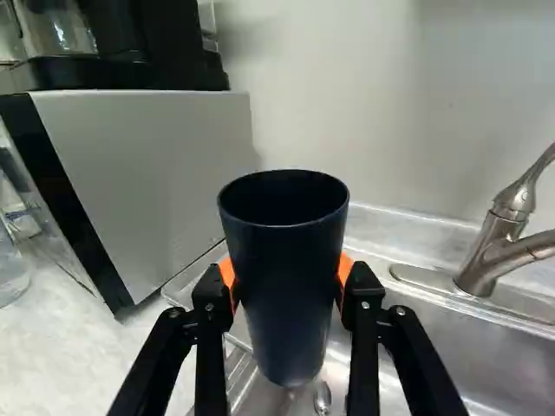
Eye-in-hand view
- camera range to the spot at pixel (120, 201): 11 in
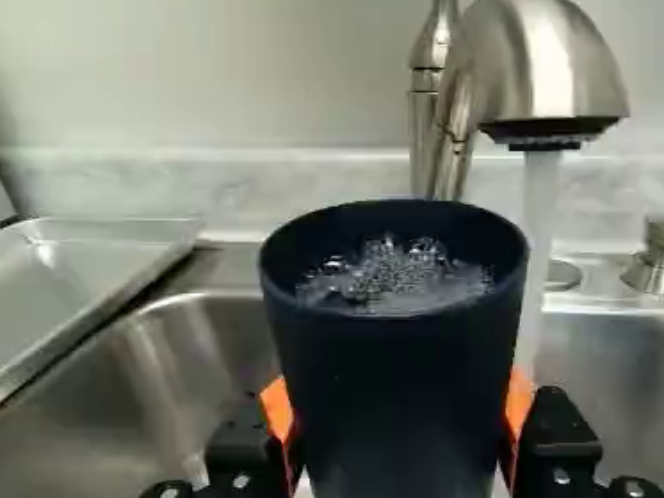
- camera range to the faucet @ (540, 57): 5 in
